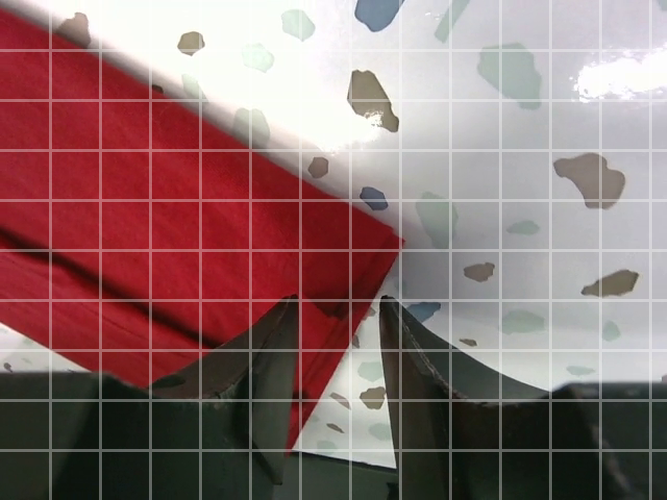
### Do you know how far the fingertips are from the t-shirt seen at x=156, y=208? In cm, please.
The t-shirt seen at x=156, y=208 is 8.1 cm away.

